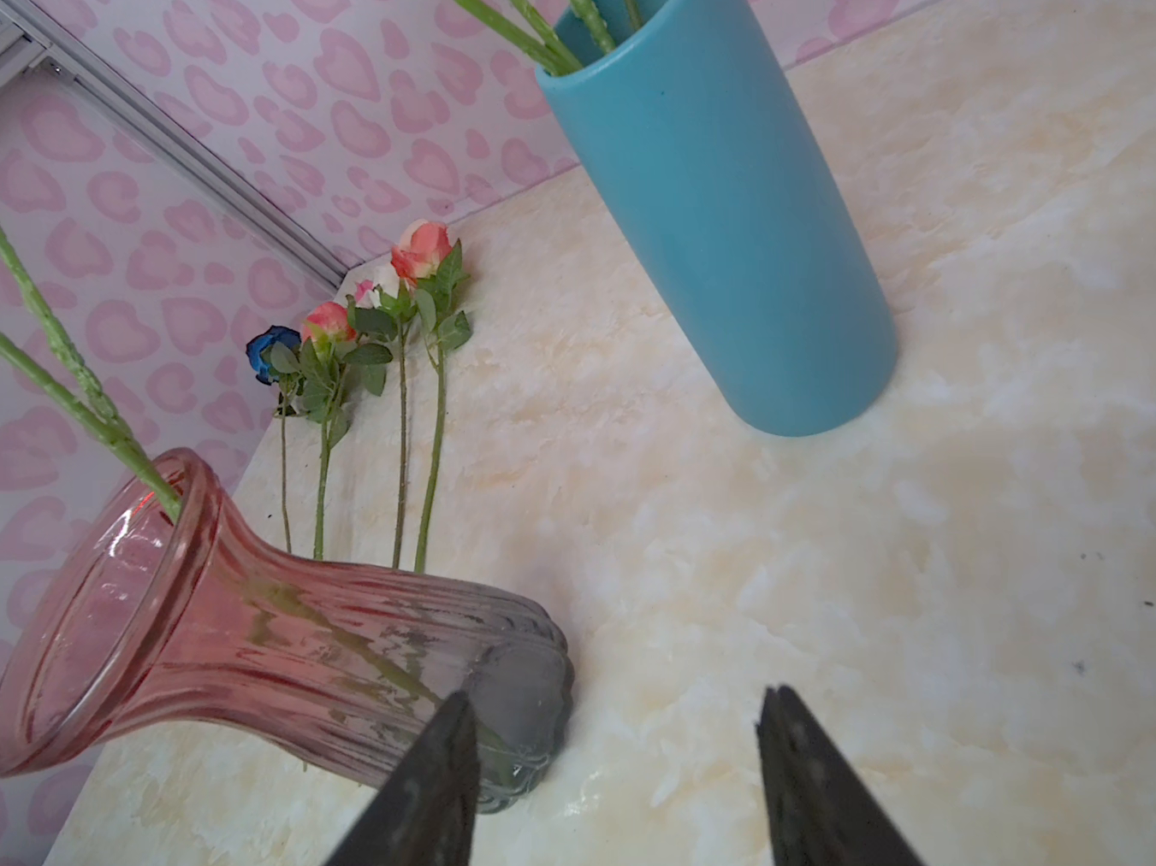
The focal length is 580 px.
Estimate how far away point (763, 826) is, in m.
0.241
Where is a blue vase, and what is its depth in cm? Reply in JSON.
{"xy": [679, 115], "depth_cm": 18.6}
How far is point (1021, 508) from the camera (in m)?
0.247
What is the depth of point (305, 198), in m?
0.805
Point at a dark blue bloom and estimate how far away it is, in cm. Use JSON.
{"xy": [280, 336], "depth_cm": 69.6}
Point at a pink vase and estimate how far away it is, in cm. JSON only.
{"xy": [183, 624], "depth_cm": 17.4}
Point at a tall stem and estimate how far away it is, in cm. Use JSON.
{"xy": [440, 361], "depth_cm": 56.8}
